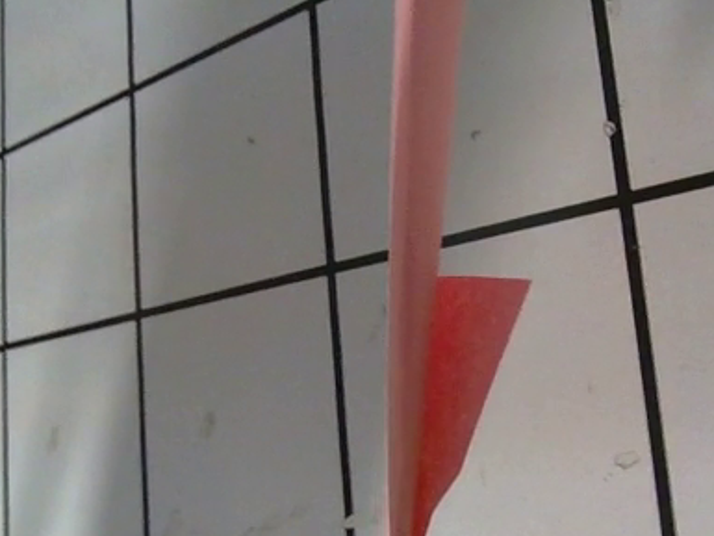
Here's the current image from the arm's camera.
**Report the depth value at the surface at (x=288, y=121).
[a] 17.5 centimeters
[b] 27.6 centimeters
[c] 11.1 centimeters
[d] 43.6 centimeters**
b

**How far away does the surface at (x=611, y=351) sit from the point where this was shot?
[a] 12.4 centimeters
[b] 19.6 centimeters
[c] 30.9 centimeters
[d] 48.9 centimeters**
b

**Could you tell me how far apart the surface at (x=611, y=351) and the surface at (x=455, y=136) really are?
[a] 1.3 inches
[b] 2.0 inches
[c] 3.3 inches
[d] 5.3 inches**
c

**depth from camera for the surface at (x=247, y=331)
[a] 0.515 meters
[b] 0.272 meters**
b

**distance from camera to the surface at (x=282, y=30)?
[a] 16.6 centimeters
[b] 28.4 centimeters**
b

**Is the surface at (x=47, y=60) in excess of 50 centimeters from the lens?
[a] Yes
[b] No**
b

